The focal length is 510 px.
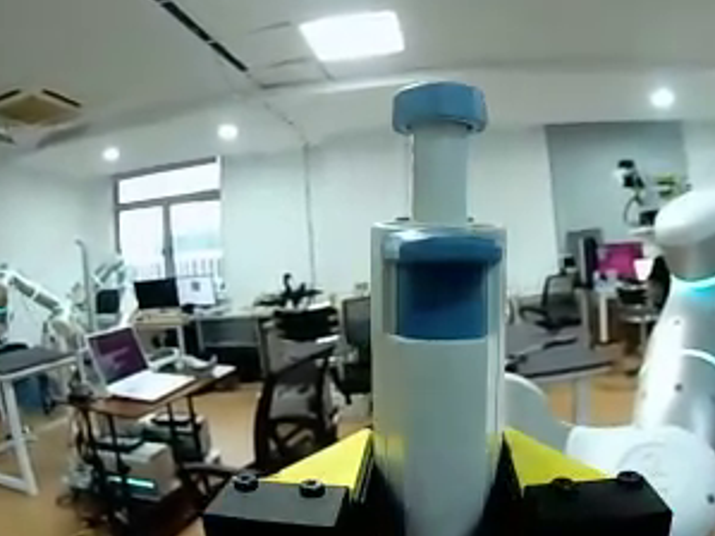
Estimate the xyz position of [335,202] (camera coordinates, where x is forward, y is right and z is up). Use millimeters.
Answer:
(5390, -234, 696)

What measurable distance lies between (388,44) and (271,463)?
2647 millimetres

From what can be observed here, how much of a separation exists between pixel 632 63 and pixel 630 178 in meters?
2.051

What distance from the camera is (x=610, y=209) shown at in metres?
5.072

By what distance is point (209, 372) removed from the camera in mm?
2278

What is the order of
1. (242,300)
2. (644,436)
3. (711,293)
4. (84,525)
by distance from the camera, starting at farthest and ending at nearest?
1. (242,300)
2. (84,525)
3. (711,293)
4. (644,436)

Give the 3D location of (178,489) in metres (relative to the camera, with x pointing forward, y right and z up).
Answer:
(2.436, -0.995, -1.181)

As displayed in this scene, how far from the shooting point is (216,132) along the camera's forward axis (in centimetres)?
464.4

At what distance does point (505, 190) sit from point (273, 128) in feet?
8.212

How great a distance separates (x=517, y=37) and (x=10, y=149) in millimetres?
4684

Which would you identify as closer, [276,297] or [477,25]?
[477,25]

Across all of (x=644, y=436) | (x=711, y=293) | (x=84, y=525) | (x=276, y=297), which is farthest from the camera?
(x=276, y=297)

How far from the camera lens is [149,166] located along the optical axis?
18.874 ft

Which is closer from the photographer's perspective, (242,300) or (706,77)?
(706,77)

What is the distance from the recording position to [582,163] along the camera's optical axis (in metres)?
5.119

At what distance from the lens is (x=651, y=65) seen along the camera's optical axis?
133.40 inches

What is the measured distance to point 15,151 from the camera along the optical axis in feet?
13.739

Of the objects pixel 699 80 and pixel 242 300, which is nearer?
pixel 699 80

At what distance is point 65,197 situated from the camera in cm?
528.4

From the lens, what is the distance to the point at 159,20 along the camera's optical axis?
8.167ft

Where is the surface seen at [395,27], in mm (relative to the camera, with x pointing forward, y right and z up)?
(2826, 198, 1451)

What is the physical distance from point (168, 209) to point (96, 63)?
302.4 cm

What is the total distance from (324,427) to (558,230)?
4.183m
